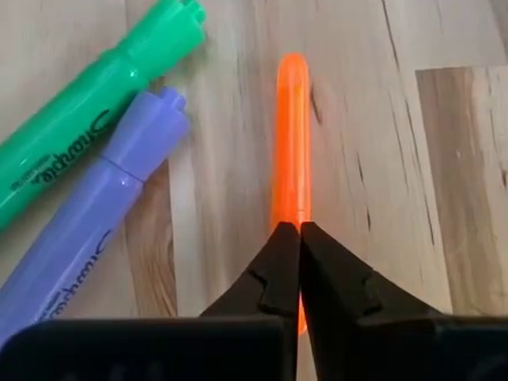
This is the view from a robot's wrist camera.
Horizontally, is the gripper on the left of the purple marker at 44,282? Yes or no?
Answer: No
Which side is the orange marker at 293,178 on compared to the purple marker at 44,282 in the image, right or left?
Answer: Right
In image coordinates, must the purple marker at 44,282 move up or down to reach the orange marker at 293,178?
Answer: Up
